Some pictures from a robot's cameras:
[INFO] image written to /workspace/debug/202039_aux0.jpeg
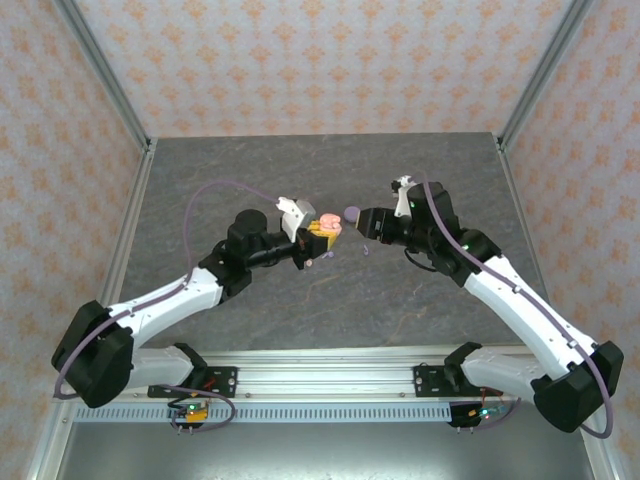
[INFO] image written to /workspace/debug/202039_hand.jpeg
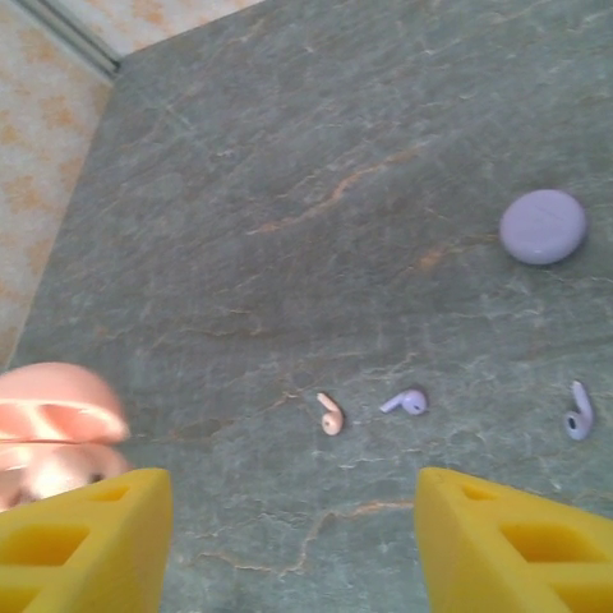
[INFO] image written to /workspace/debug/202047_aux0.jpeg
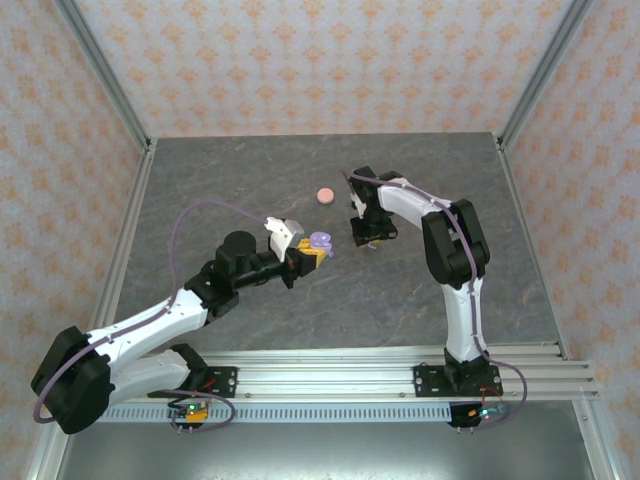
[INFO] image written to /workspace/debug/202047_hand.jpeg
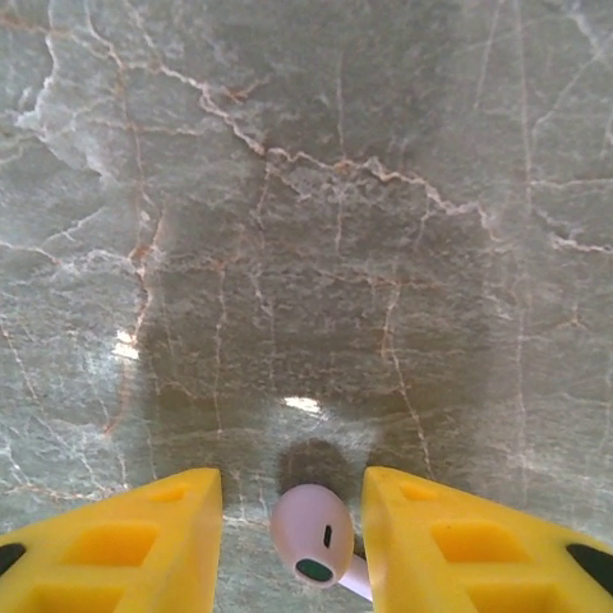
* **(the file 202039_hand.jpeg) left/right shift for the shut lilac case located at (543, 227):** Right: 157 millimeters.
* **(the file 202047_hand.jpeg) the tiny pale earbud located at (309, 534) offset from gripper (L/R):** Right: 3 millimeters.
